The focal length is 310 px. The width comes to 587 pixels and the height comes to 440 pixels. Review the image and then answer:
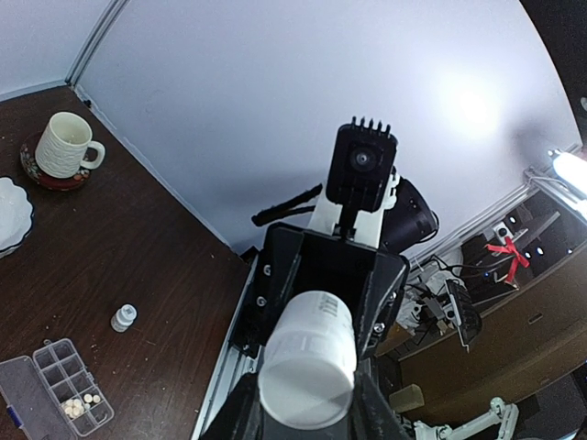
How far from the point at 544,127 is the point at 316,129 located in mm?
585

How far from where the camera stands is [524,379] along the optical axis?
2.00 m

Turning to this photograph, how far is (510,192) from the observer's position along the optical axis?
0.68m

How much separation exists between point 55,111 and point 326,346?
785mm

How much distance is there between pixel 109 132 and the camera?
636mm

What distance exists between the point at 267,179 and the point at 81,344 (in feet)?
1.76

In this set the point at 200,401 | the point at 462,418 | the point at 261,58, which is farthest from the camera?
the point at 462,418

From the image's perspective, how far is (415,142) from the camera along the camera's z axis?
0.66 meters

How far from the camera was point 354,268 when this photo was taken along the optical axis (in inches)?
7.66

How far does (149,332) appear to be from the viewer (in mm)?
460

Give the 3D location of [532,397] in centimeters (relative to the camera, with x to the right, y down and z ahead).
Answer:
(228.1, 165.9, 214.8)

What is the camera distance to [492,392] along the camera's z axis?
6.897 feet

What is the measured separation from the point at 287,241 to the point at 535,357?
2836 mm

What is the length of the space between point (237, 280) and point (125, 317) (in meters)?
0.35

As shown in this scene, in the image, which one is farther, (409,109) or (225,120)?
(225,120)

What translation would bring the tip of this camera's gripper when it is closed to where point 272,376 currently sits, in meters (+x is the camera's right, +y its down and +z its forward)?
(-0.009, -0.011, -0.011)

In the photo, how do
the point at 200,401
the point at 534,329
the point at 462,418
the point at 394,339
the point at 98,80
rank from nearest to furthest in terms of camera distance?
the point at 200,401 → the point at 98,80 → the point at 394,339 → the point at 534,329 → the point at 462,418

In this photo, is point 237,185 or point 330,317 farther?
point 237,185

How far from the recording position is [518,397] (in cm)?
212.5

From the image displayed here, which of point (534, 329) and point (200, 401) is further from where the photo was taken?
point (534, 329)

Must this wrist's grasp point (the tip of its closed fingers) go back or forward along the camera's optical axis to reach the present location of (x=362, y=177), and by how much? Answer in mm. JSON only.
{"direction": "forward", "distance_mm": 89}

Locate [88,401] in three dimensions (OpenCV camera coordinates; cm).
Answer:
(-28.7, 23.3, 30.4)

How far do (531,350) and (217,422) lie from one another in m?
2.94

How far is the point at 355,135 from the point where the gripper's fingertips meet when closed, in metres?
0.14

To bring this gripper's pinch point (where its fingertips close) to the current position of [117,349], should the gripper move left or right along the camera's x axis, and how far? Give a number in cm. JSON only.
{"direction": "left", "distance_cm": 28.5}

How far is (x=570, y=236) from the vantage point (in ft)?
7.97

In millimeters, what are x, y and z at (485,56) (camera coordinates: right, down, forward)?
(413, -388, 534)
